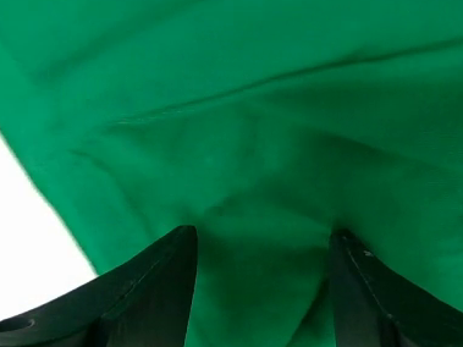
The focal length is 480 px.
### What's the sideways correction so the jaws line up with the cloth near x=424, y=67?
4.1 centimeters right

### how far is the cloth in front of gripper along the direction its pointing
Approximately 1.4 centimeters

